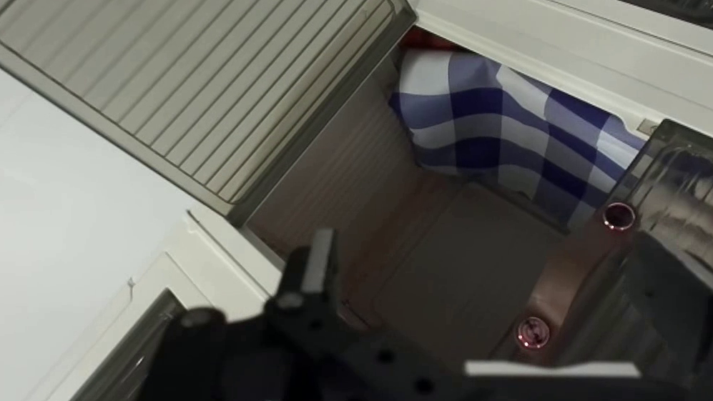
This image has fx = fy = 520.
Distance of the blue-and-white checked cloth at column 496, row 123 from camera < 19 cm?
No
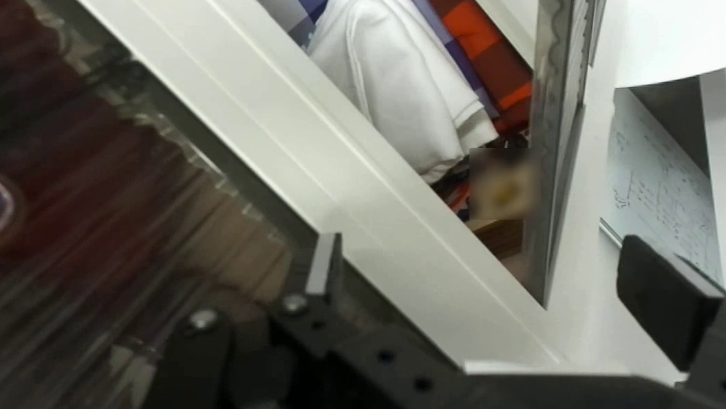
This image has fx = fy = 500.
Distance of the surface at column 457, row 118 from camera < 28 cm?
No
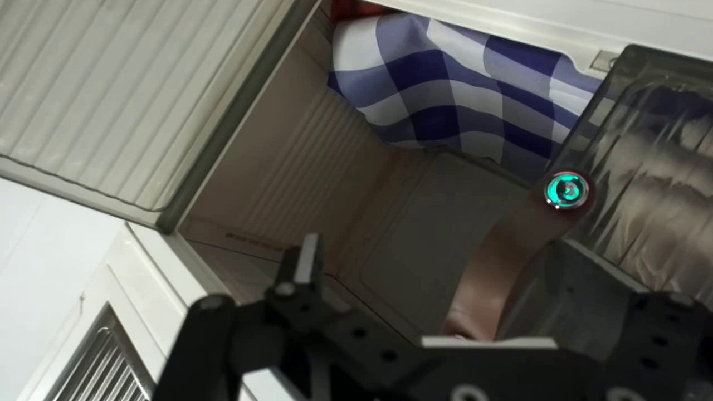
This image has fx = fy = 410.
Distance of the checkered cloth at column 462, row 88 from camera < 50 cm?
Yes
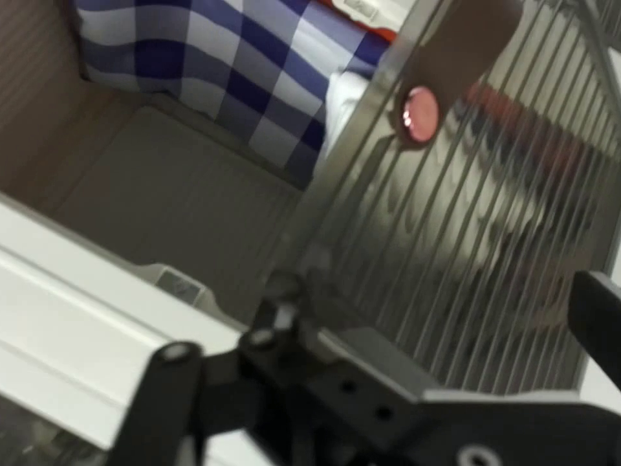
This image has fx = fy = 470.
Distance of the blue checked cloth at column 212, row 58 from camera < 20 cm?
No
